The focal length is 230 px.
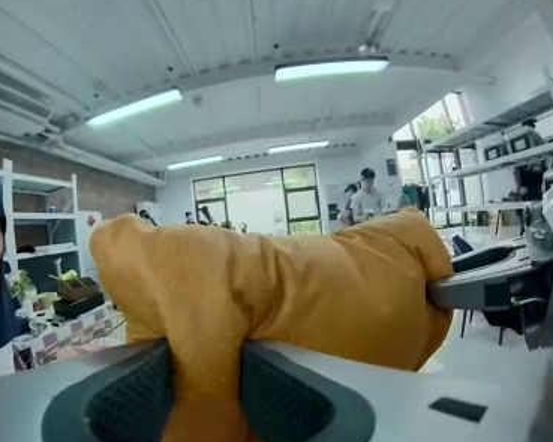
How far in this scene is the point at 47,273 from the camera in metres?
1.654

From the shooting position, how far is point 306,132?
4.357 meters

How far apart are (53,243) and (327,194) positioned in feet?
17.234

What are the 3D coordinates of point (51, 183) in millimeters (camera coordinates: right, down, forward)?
(-2462, -469, 1721)

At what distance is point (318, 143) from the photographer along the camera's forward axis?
4.764 meters

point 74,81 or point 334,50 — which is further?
point 334,50

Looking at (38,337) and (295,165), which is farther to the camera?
(295,165)

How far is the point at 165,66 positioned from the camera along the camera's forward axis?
77.66 inches

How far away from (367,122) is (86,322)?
5184 mm

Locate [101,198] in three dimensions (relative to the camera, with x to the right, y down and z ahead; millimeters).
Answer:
(-3082, -444, 3244)

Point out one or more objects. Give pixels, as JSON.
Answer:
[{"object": "pillow", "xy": [276, 283]}]

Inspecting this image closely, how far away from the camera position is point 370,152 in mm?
5476

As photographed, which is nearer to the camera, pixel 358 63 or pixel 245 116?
pixel 358 63

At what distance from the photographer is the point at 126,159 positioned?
3809mm

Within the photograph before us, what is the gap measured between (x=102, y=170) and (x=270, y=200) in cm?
354.1

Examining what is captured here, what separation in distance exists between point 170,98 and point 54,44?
1.243 meters

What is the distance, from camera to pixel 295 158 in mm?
5157

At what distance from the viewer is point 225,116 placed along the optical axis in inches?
138.38
